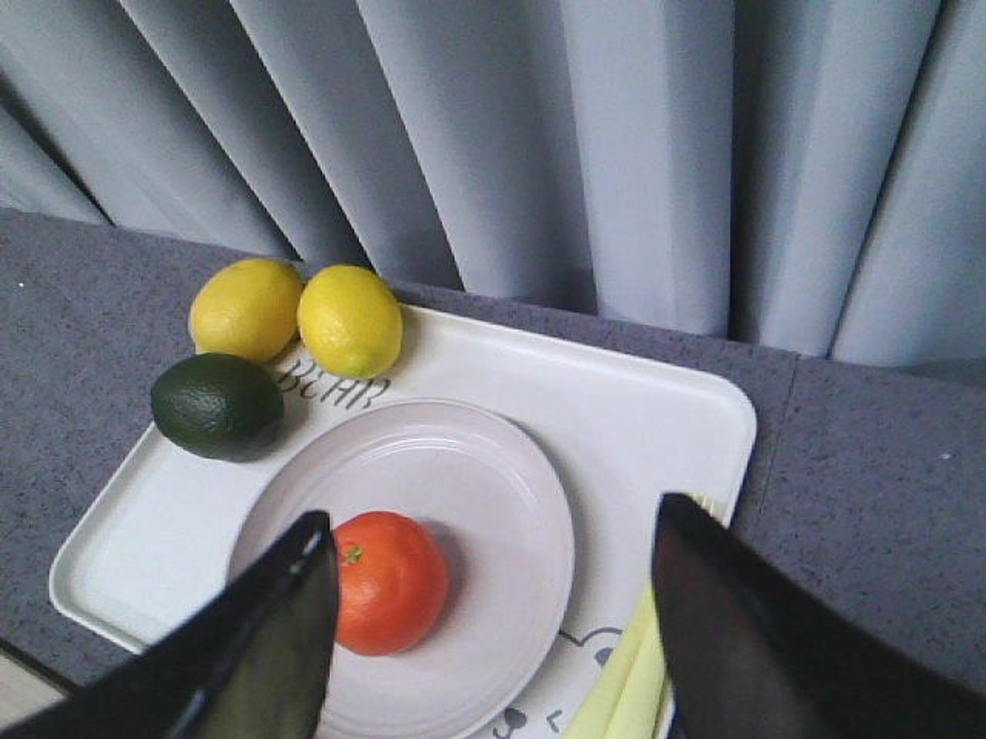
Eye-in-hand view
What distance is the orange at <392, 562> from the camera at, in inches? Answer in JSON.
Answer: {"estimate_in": 14.3}
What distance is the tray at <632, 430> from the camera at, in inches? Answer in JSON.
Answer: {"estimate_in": 17.3}
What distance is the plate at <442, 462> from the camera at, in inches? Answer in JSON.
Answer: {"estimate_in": 18.0}
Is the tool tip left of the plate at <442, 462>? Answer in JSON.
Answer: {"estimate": false}
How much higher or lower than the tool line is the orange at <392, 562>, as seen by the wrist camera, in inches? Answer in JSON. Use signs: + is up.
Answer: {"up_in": -5.9}
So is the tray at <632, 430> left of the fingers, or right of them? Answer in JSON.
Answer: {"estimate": "right"}
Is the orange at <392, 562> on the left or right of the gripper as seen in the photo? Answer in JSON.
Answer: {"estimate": "left"}
